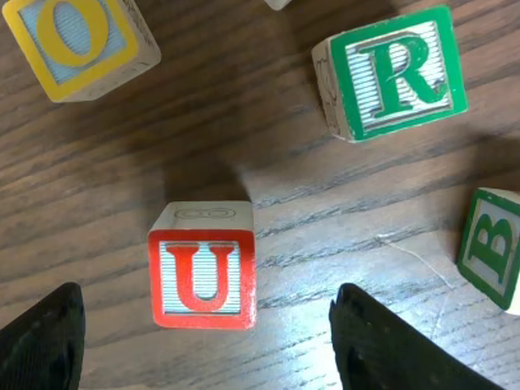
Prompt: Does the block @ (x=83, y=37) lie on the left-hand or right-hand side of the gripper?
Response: Pretty sure it's left.

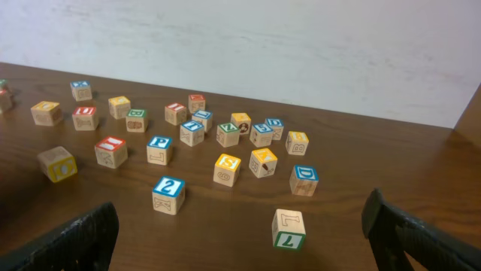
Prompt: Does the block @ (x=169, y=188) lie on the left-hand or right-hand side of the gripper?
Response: Pretty sure it's left.

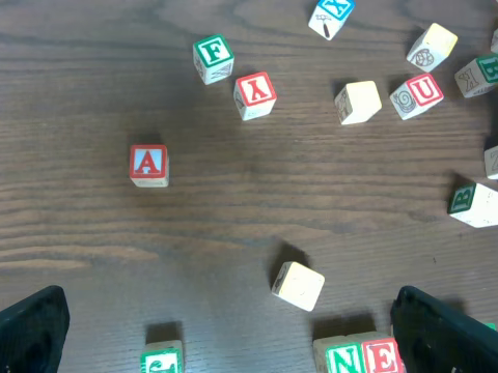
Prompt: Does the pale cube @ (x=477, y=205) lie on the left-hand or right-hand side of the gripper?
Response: Pretty sure it's right.

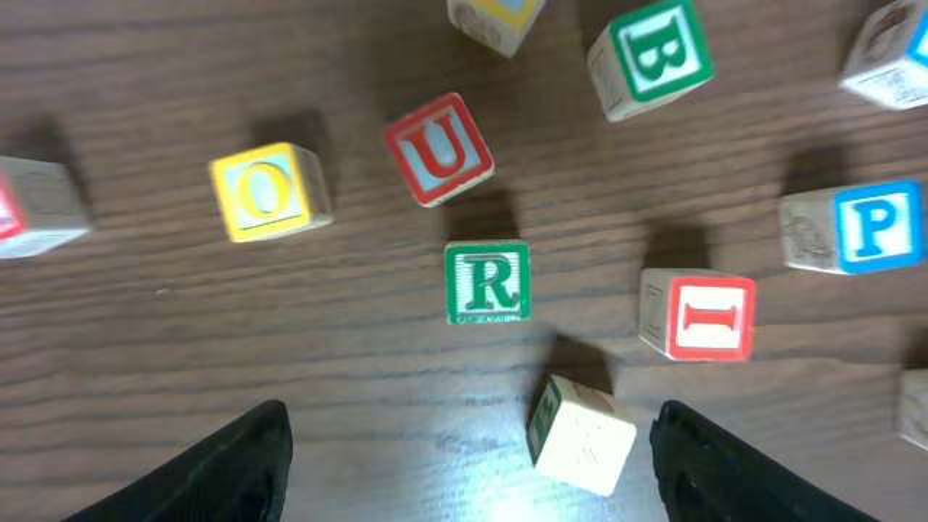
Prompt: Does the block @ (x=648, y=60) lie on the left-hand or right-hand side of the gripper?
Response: Pretty sure it's right.

